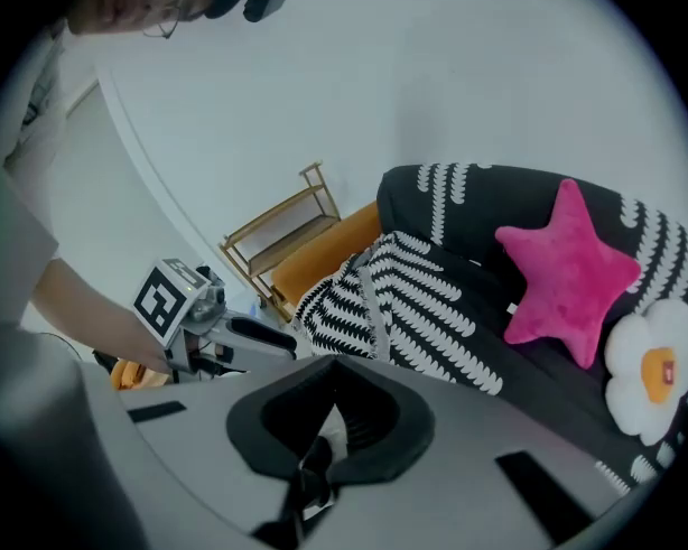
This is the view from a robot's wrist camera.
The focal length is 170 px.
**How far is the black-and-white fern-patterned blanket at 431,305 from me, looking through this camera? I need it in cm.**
40.7

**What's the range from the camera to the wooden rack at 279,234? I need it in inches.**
44.0

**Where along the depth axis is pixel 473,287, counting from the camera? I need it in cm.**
39.3

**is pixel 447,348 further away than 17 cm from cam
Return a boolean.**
True

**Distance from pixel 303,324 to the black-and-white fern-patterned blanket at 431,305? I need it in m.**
0.433

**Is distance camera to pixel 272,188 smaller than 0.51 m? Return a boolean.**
False

